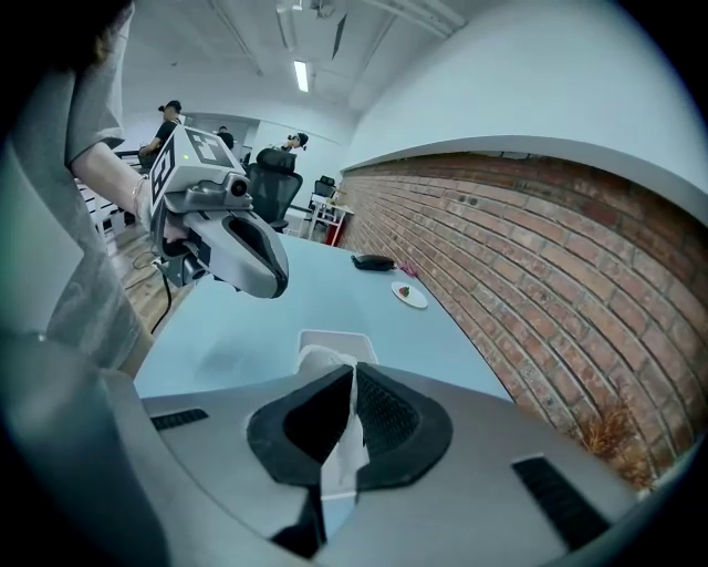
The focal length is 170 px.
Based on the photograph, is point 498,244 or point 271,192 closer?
point 498,244

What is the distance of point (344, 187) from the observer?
130.11 inches

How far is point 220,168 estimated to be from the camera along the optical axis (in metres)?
0.120

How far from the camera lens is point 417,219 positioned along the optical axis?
0.932 meters

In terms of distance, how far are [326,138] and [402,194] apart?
370.0cm

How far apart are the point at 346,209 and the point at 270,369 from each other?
2289 mm

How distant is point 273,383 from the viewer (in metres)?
0.067

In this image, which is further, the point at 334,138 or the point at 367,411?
the point at 334,138

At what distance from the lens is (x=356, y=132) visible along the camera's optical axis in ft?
9.646

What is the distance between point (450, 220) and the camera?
0.695 metres

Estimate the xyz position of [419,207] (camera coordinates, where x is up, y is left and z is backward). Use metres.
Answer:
(0.449, -0.383, -0.928)

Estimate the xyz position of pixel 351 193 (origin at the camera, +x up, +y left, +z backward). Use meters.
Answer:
(1.514, 0.093, -2.659)

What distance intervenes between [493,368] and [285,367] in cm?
58.6

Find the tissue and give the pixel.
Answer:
[329,362]

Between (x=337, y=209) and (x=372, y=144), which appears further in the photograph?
(x=337, y=209)

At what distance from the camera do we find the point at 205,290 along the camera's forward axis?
29.8 centimetres

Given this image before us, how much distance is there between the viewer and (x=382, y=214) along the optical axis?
1395 millimetres

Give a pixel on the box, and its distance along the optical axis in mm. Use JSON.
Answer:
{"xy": [331, 339], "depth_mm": 264}

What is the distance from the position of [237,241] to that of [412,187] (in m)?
1.205
